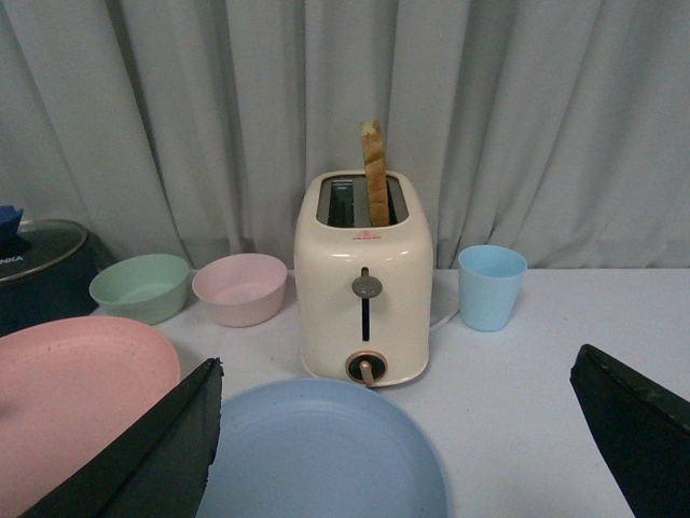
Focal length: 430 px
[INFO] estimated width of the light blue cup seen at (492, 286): 2.6in
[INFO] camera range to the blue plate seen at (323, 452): 14.4in
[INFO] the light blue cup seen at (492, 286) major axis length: 4.0in
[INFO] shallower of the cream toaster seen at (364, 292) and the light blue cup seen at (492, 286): The cream toaster
